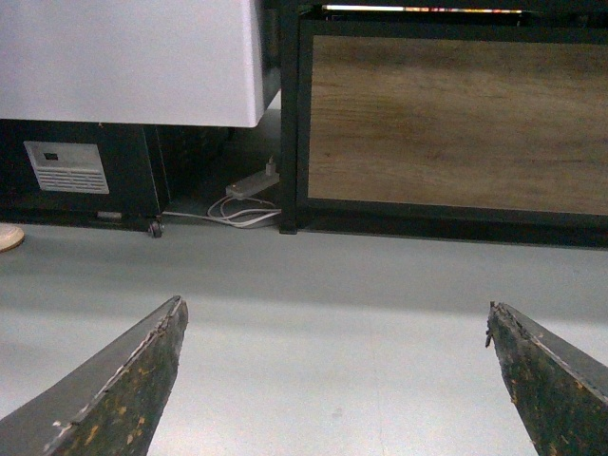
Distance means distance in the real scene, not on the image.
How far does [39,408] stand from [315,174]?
955mm

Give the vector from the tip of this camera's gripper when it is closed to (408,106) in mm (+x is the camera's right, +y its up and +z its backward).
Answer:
(239, 314, -785)

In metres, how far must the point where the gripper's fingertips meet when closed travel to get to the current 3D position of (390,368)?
0.702

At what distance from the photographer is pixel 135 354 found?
7.4 centimetres

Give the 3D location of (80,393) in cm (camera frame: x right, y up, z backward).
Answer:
(-3.8, -2.8, -6.4)

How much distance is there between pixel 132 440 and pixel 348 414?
25.85 inches

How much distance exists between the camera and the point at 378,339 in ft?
2.613

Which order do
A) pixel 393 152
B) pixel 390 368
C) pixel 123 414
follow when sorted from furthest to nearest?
1. pixel 393 152
2. pixel 390 368
3. pixel 123 414

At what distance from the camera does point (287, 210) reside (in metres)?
1.060

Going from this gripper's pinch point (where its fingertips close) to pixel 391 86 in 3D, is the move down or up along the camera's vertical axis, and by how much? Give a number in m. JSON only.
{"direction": "up", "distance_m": 0.353}

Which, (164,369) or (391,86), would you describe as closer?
(164,369)

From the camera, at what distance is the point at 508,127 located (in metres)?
0.892

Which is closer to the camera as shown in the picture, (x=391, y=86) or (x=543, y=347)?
(x=543, y=347)

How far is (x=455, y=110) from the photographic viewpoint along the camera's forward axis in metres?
0.883

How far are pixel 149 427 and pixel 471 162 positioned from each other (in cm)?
99.9

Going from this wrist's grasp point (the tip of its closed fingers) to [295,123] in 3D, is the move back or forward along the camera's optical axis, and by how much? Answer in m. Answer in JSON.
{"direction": "forward", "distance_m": 0.831}

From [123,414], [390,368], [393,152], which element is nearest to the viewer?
[123,414]

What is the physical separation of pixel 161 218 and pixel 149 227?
3.49 inches

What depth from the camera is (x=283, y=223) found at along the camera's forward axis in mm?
1087

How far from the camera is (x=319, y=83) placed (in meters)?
0.877

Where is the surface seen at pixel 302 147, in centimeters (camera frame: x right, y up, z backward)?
(-0.2, 21.1, -95.8)

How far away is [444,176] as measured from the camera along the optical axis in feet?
3.175

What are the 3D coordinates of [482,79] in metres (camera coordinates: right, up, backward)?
(0.401, 0.341, -0.842)

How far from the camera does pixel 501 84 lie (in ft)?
2.770

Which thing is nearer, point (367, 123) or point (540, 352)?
point (540, 352)

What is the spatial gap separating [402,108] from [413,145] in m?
0.096
